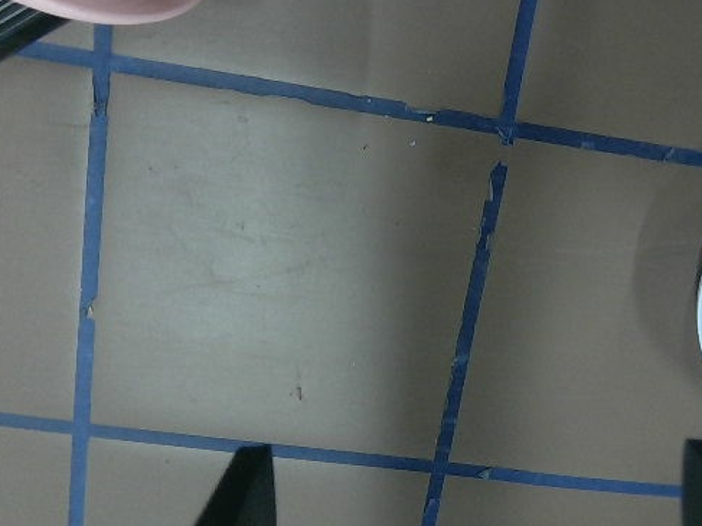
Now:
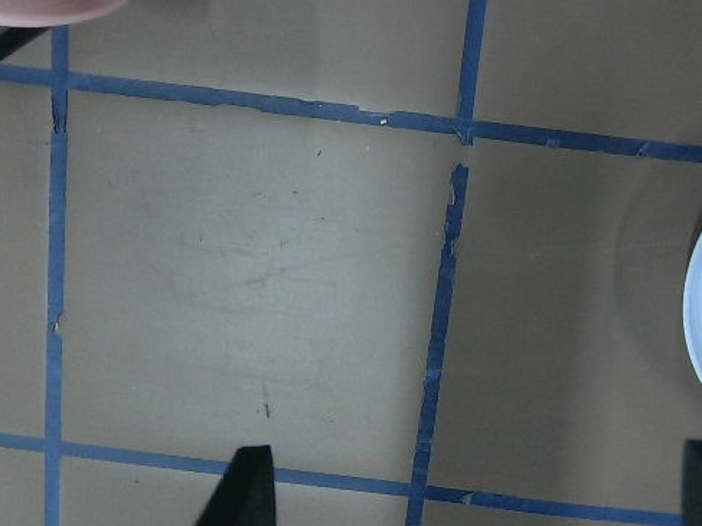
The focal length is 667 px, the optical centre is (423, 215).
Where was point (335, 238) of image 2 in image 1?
[375, 230]
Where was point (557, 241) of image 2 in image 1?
[584, 238]
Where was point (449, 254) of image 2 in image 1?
[483, 248]
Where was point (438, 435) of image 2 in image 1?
[462, 416]
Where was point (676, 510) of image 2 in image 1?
[672, 482]
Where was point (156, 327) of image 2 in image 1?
[192, 312]
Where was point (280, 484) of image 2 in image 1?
[308, 462]
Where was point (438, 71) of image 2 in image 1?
[485, 73]
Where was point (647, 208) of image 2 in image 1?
[669, 209]
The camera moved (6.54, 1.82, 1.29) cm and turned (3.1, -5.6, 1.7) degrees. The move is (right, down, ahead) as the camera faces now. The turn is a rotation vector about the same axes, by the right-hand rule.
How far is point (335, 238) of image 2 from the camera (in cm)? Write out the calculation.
Match in image 1: (375, 230)
Lens distortion: small
Without the rotation = (375, 230) rotated by (-3.1, 5.6, -1.7) degrees = (441, 267)
Disparity in x = 441 - 335 = 106 px
Pixels from centre = 441 - 423 = 18 px
Depth = (focal length · move right - pixels from centre · move ahead) / disparity = (667 · 6.54 - 18 · 1.29) / 106 = (4362.18 - 23.22) / 106 = 4338.96 / 106 = 40.9 cm
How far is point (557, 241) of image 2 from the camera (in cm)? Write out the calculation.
Match in image 1: (584, 238)
Lens distortion: small
Without the rotation = (584, 238) rotated by (-3.1, 5.6, -1.7) degrees = (657, 270)
Disparity in x = 657 - 557 = 100 px
Pixels from centre = 657 - 423 = 234 px
Depth = (focal length · move right - pixels from centre · move ahead) / disparity = (667 · 6.54 - 234 · 1.29) / 100 = (4362.18 - 301.86) / 100 = 4060.32 / 100 = 40.6 cm
